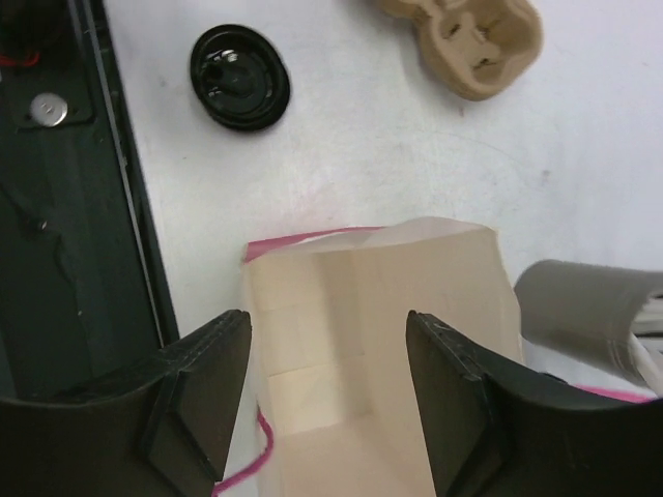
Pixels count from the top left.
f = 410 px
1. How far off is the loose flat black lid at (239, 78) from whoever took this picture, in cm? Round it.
39 centimeters.
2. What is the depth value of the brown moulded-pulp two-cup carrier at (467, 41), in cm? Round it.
43 centimeters.
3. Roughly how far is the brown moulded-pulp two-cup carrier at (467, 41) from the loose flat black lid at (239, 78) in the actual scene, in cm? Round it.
24 centimeters.
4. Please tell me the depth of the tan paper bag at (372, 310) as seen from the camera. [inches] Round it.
17 inches.
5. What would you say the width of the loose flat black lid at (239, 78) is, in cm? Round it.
9 centimeters.
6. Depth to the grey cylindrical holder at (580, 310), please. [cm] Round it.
38 centimeters.
